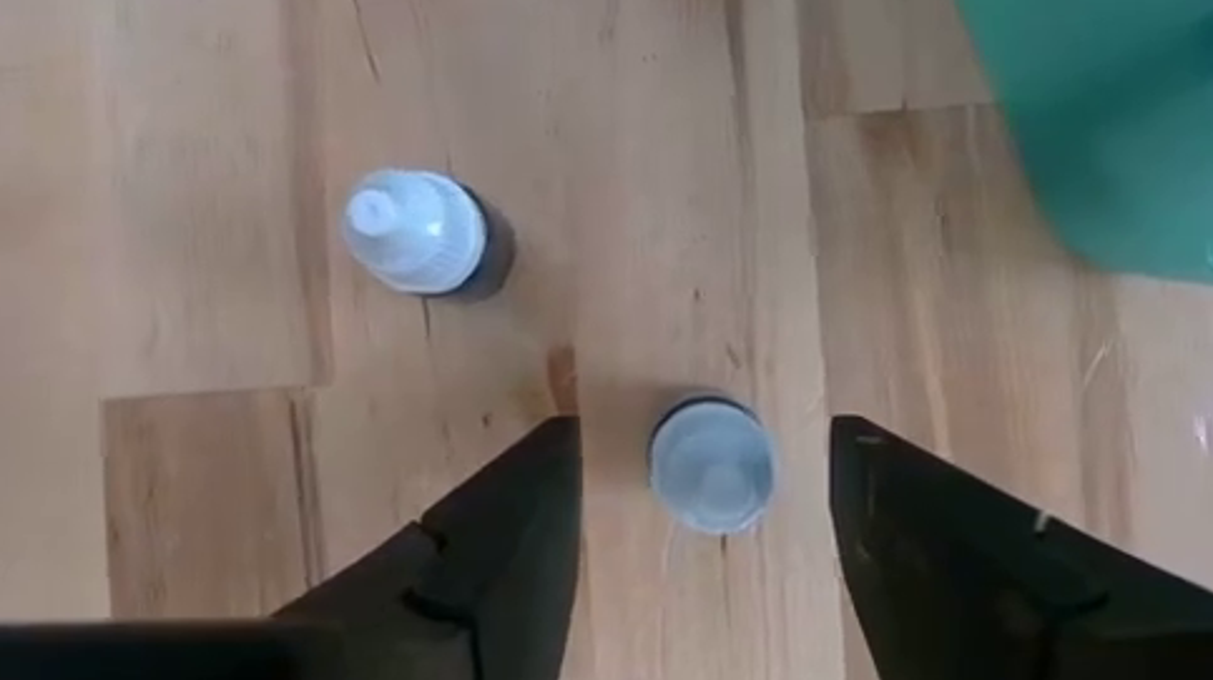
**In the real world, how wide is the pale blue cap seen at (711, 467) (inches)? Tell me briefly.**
The pale blue cap seen at (711, 467): about 0.7in.

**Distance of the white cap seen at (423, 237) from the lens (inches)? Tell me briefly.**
Estimated at 4.2in.

